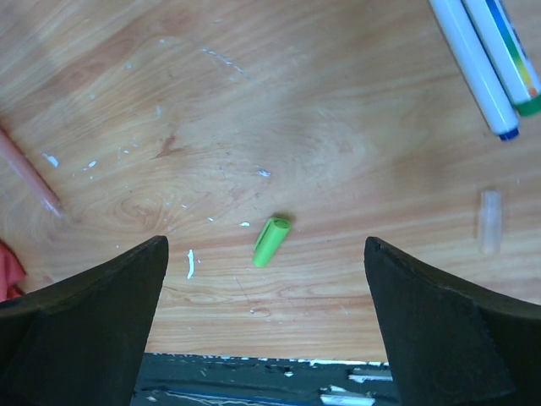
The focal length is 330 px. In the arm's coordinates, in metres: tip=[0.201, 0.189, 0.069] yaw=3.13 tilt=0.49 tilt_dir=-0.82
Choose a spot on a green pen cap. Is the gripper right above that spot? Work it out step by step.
Green pen cap: at (276, 227)
Where the gripper would land: (291, 188)
Error right in the image ≈ -0.006 m
Error up in the image ≈ -0.023 m
Image right, in the arm's axes = (cos(yaw), sin(yaw)) = (cos(3.13), sin(3.13)) = (-1.000, 0.012)
Image up, in the arm's axes = (-sin(yaw), cos(yaw)) = (-0.012, -1.000)
Move = error right · image right + error up · image up = -0.006 · (-1.000, 0.012) + (-0.023) · (-0.012, -1.000) = (0.006, 0.023) m
Target = tip + move = (0.201, 0.189) + (0.006, 0.023) = (0.207, 0.212) m
Length of the move = √(0.006² + 0.023²) = 0.024 m
Lined up (within 0.02 m)? 0.024 ≥ 0.02, so no
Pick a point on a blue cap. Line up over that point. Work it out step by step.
Blue cap: at (510, 135)
Where the gripper would land: (291, 188)
Error right in the image ≈ 0.097 m
Error up in the image ≈ 0.047 m
Image right, in the arm's axes = (cos(yaw), sin(yaw)) = (cos(3.13), sin(3.13)) = (-1.000, 0.012)
Image up, in the arm's axes = (-sin(yaw), cos(yaw)) = (-0.012, -1.000)
Move = error right · image right + error up · image up = 0.097 · (-1.000, 0.012) + 0.047 · (-0.012, -1.000) = (-0.098, -0.046) m
Target = tip + move = (0.201, 0.189) + (-0.098, -0.046) = (0.103, 0.143) m
Length of the move = √((-0.098)² + (-0.046)²) = 0.108 m
Lined up before the move (within 0.02 m)? 0.108 ≥ 0.02, so no
